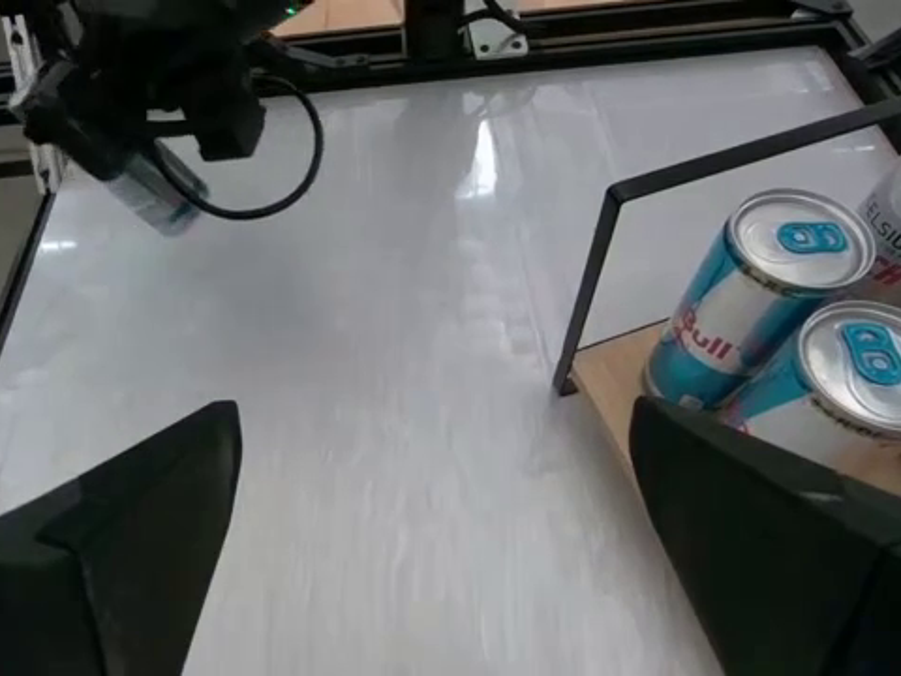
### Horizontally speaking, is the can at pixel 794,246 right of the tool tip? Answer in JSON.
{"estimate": true}

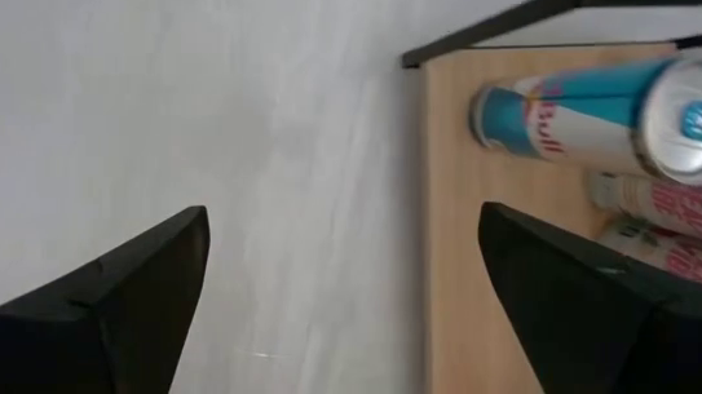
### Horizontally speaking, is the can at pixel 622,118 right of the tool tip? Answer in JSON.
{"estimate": true}

